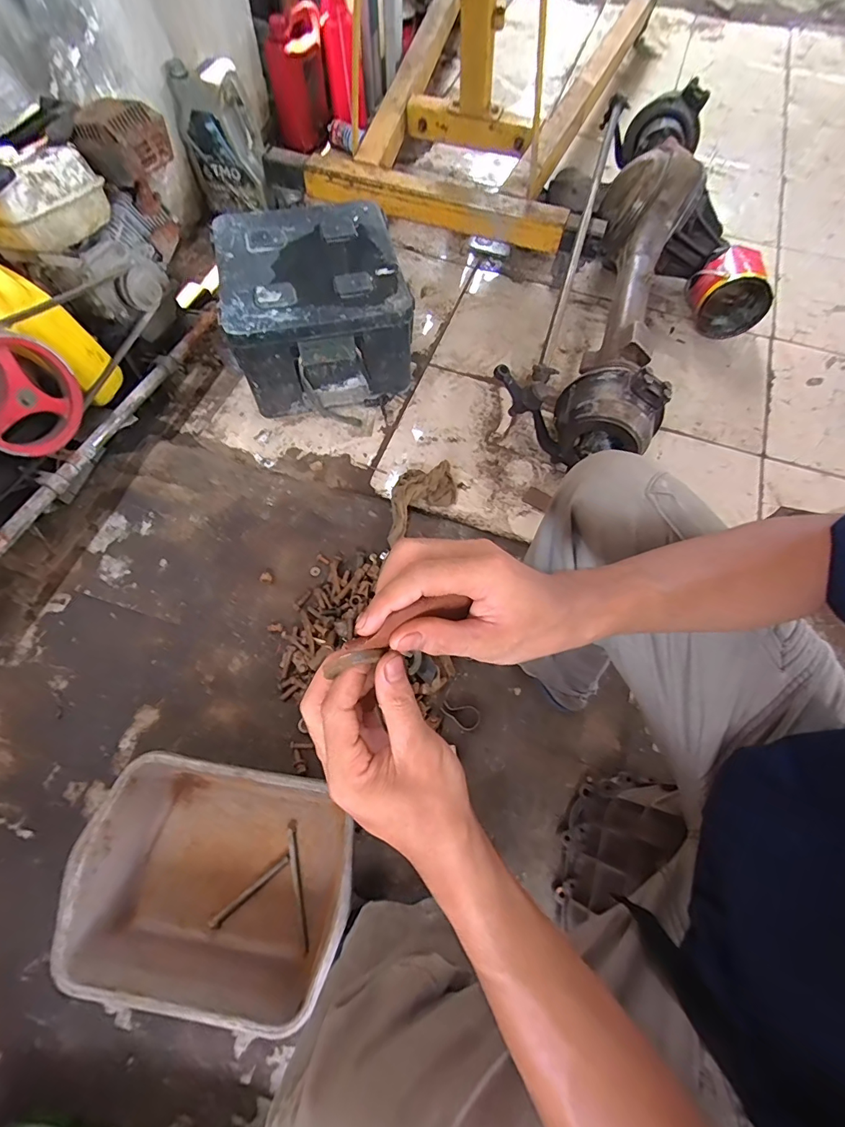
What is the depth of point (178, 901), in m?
0.555
